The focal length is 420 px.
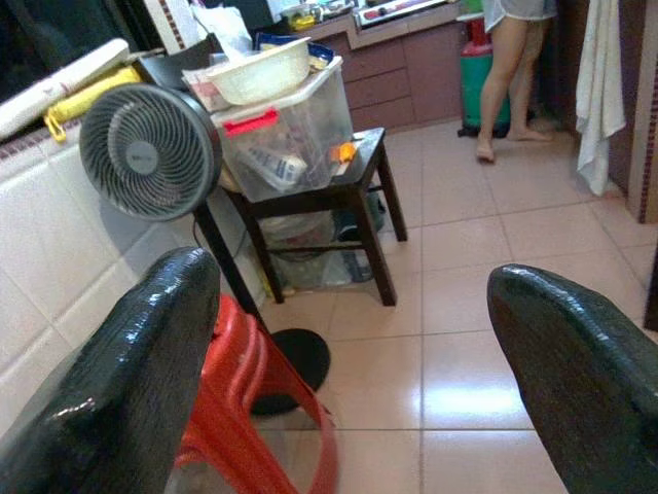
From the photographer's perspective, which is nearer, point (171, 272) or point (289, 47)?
point (171, 272)

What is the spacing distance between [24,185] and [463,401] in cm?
94.9

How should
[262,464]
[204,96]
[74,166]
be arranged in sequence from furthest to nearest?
[204,96] > [74,166] > [262,464]

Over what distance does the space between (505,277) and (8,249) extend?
807mm

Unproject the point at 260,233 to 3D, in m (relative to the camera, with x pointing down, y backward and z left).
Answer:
(-0.037, -1.196, 0.205)

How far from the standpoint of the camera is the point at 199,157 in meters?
0.723

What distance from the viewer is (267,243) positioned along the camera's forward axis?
4.083ft

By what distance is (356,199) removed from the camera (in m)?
1.026

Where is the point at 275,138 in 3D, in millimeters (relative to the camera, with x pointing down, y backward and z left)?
(-249, -972, 133)

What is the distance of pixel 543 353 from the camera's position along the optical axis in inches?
3.14

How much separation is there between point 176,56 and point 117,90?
0.451 metres

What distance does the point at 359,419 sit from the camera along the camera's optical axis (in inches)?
37.25

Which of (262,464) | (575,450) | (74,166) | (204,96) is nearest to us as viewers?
(575,450)

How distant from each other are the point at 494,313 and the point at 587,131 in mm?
1401

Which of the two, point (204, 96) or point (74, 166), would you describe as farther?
point (204, 96)

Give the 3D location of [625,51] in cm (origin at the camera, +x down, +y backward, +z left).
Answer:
(-50.2, -108.1, -75.7)

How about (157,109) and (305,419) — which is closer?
(157,109)

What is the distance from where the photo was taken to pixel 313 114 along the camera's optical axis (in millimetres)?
966

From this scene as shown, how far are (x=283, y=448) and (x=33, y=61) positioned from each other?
97.4cm

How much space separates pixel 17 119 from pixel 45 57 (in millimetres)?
234

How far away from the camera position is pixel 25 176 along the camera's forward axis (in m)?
0.722

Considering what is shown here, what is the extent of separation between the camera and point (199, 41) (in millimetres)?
1206

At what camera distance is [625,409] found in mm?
61
